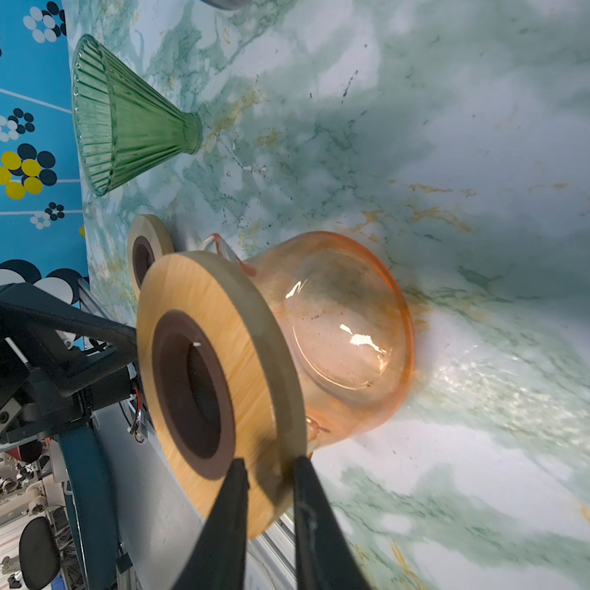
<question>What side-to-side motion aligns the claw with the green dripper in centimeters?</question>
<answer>8.6 centimetres to the left, roughly.</answer>
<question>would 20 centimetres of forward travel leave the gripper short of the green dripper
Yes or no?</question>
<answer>No.</answer>
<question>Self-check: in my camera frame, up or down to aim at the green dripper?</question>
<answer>Up, in the image.</answer>
